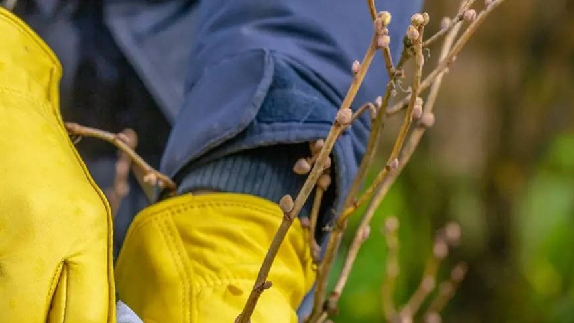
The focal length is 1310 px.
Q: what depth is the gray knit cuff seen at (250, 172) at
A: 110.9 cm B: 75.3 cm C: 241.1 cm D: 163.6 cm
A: B
